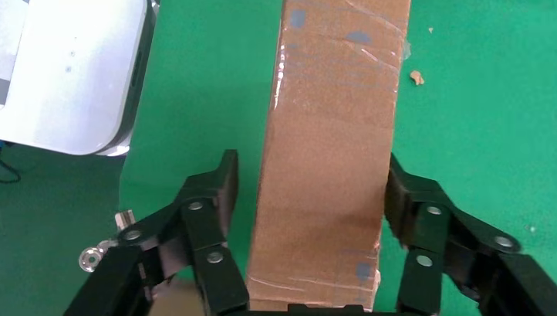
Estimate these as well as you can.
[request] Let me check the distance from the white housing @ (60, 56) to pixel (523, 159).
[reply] roughly 92.1 cm
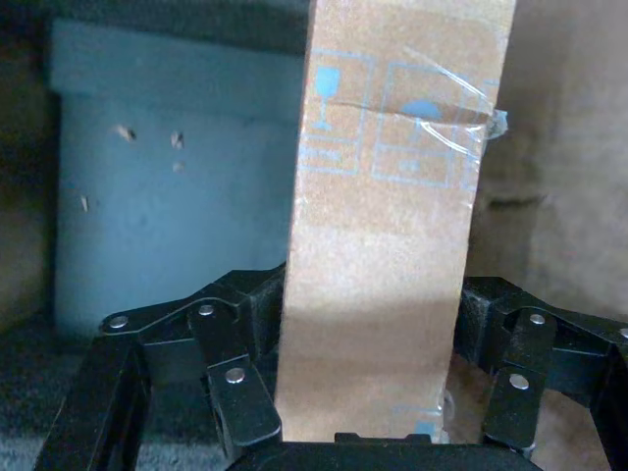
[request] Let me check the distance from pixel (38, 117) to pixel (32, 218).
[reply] roughly 7.1 cm
